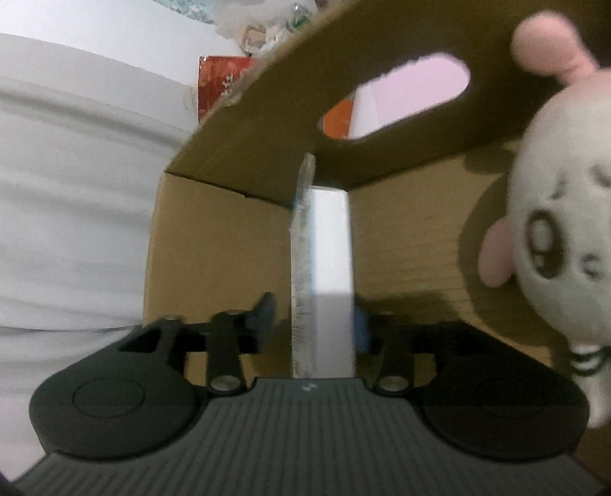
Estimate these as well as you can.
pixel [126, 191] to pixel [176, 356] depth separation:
87 cm
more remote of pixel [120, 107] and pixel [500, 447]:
pixel [120, 107]
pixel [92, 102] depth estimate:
84 cm
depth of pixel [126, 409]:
4 cm
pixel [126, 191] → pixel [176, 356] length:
114 cm
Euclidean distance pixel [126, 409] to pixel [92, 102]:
137 cm
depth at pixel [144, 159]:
101 cm
